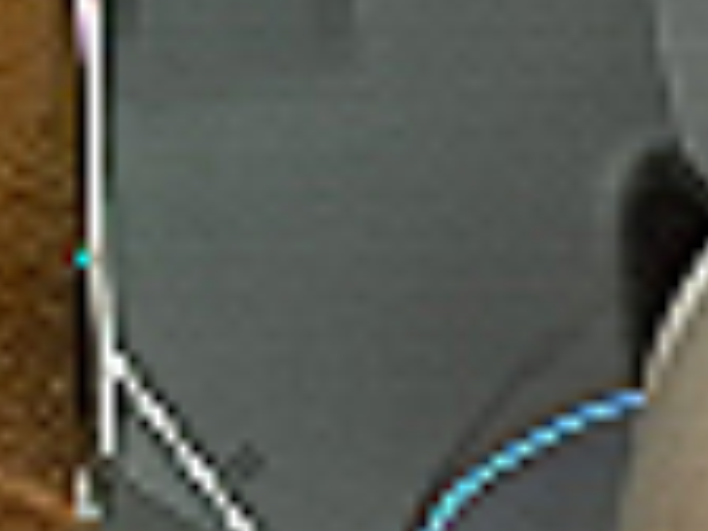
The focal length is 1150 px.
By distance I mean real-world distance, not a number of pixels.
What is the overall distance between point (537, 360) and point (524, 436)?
28 mm

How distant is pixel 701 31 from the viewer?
1.546ft

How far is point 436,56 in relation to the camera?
429 mm

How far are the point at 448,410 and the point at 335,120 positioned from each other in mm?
112

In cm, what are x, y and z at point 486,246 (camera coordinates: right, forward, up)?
(4.8, 41.6, 0.7)

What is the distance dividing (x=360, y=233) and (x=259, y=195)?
0.039 meters

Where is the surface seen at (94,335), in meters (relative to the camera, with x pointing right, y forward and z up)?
(-0.086, 0.392, -0.022)

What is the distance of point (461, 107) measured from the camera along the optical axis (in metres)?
0.427

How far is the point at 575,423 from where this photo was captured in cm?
40.3

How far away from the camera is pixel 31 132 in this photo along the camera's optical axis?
691 mm

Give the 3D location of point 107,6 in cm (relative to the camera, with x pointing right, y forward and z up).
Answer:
(-9.0, 41.4, 9.5)

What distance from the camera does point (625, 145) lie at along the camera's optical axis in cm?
43.1

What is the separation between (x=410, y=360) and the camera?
0.406 metres

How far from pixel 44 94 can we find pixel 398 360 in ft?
1.232

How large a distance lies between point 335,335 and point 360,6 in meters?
0.125

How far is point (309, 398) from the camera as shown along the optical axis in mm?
399

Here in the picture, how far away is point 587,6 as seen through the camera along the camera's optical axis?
1.449ft
